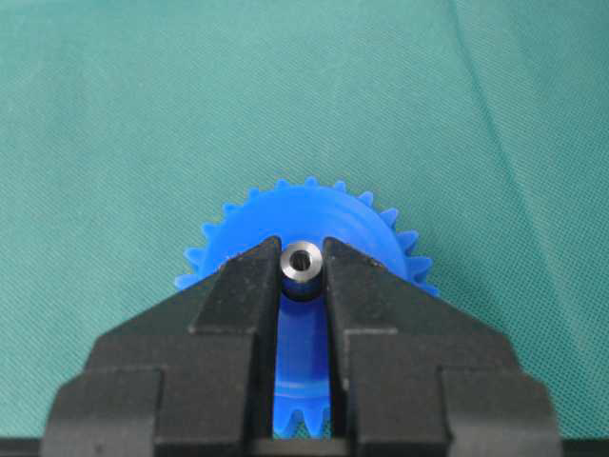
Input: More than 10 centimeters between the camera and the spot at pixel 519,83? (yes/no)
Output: yes
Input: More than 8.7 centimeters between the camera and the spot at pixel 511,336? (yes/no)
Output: yes
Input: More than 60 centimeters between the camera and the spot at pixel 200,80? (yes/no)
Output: no
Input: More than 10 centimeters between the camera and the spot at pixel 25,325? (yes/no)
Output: yes
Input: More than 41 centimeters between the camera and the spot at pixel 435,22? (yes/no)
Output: no
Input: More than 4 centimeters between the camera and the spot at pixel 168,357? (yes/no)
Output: yes
